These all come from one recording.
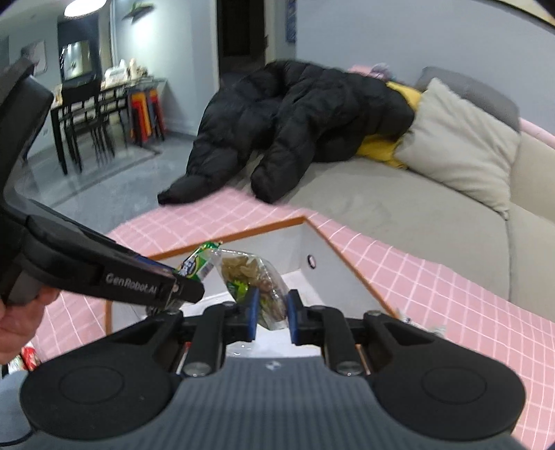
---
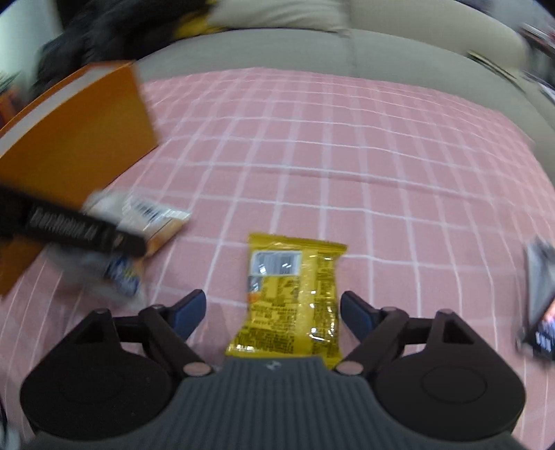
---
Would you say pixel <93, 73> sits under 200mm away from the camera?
no
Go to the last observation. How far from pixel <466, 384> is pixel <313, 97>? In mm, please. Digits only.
386
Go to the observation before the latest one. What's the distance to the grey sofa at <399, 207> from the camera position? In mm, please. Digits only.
609
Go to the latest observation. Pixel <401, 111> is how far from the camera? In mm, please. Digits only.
322
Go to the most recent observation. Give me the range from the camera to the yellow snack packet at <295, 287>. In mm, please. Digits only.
149
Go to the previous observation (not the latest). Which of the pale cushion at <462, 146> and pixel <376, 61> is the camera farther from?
pixel <376, 61>
